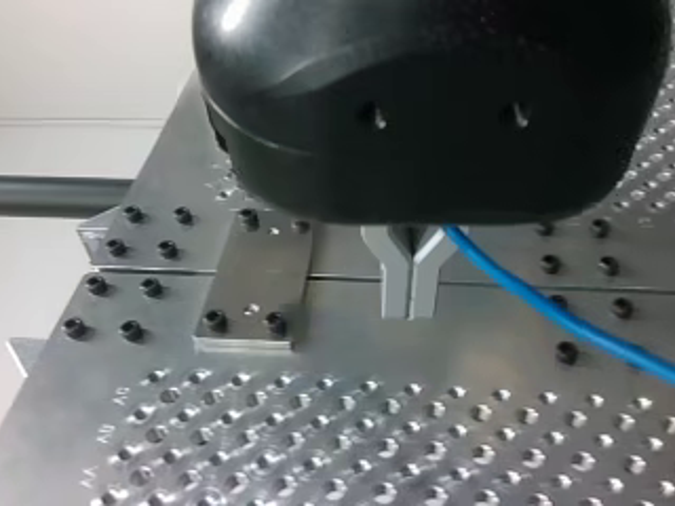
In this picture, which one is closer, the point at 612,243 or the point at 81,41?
the point at 612,243

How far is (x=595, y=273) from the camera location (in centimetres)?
33.5

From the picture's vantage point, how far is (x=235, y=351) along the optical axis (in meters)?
0.312

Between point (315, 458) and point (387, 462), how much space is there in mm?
30

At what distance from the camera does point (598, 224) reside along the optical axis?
359mm

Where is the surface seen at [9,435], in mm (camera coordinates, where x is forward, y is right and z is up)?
(285, -143, -80)

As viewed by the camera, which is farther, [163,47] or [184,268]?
[163,47]

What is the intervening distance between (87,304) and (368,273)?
0.487ft

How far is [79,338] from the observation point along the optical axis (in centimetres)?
32.5

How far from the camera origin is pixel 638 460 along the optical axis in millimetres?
256

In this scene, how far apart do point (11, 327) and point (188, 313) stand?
117.1 cm

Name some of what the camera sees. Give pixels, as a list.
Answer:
- cable (583,334)

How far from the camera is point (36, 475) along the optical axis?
0.271m

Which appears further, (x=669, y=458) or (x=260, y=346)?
(x=260, y=346)

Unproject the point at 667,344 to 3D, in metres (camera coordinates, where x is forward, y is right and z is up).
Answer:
(0.298, 0.156, -0.043)

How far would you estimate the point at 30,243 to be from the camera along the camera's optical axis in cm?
151.3

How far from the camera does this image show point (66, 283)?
1414 mm

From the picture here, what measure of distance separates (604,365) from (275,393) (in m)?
0.152
